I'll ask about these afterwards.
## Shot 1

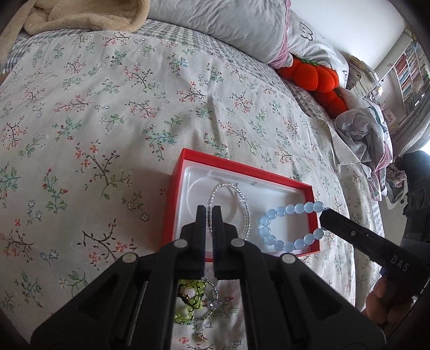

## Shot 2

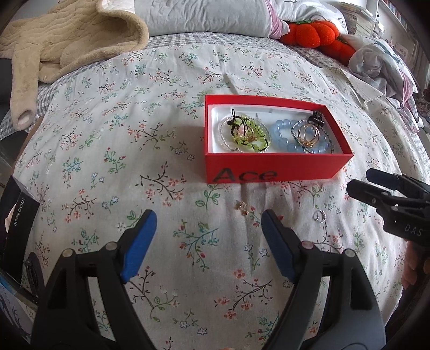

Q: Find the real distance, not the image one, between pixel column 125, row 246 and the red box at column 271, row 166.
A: ~144mm
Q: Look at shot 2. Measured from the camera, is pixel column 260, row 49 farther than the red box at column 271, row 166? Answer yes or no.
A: Yes
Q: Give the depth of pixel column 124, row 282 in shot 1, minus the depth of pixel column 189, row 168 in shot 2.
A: -149mm
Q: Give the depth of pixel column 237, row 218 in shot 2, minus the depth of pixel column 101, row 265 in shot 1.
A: 61mm
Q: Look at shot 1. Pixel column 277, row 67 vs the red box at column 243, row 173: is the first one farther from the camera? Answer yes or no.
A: Yes
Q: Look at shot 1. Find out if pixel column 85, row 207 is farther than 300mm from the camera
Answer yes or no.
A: No
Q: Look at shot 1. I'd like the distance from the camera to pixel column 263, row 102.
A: ~352mm
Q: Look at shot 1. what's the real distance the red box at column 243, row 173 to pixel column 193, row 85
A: ~209mm
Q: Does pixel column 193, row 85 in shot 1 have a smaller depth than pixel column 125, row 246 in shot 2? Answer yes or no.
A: No
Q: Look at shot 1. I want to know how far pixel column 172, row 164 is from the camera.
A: ~189mm
